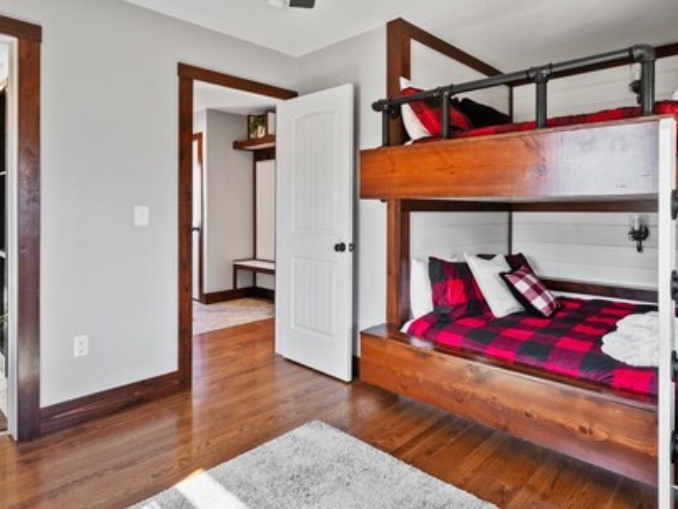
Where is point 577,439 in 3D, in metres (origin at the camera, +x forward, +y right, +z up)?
(1.86, 1.03, -0.79)

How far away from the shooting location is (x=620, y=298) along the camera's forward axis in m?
3.15

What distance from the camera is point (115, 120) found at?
278 cm

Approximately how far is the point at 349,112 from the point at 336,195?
23.2 inches

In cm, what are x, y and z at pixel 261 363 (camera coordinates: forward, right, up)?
(362, -57, -82)

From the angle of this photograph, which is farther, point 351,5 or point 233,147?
point 233,147

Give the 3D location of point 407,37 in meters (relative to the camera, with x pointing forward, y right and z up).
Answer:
(2.88, 0.48, 1.49)

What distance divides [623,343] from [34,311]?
306 centimetres

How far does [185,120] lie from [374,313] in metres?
1.83

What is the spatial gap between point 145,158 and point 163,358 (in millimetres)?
1292

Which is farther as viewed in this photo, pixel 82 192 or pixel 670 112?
pixel 82 192

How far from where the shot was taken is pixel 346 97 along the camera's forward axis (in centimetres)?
301

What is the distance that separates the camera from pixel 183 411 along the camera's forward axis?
2877 millimetres

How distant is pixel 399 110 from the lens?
9.02ft

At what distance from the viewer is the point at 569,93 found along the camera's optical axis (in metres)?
3.43

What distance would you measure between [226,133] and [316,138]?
285 cm

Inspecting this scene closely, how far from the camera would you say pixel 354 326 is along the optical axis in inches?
129

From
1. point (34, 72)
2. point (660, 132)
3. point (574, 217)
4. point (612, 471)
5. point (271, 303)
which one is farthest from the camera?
point (271, 303)

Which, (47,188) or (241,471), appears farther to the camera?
(47,188)

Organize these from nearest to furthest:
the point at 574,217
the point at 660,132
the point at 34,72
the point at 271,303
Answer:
the point at 660,132 < the point at 34,72 < the point at 574,217 < the point at 271,303

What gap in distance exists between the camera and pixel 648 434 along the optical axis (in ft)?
5.37

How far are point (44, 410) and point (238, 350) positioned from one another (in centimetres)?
147

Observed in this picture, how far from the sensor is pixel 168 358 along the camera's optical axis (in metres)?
3.15
